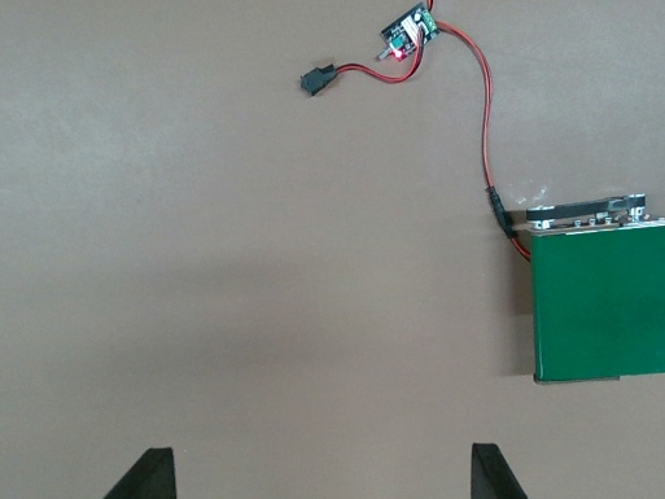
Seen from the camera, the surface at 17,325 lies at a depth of 623 millimeters.
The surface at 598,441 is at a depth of 565 millimeters.
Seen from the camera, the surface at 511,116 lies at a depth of 519 millimeters.
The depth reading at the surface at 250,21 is 534 millimeters.
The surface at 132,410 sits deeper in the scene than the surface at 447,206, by 83 millimeters.
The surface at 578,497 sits 578 millimeters from the camera.
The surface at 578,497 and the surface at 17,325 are 712 millimeters apart.
